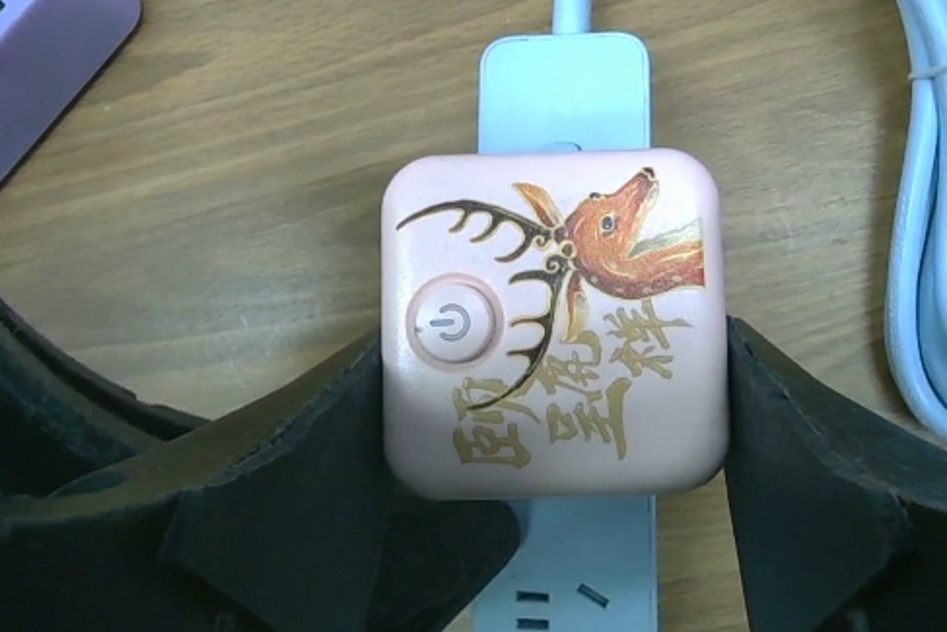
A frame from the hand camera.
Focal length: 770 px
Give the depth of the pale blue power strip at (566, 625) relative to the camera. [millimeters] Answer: About 175 millimeters.
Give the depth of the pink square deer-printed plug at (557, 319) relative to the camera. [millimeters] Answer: About 121 millimeters.
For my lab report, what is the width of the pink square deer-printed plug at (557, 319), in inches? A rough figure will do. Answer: About 2 inches.
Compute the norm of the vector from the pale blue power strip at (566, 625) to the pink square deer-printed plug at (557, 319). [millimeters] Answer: About 93 millimeters.
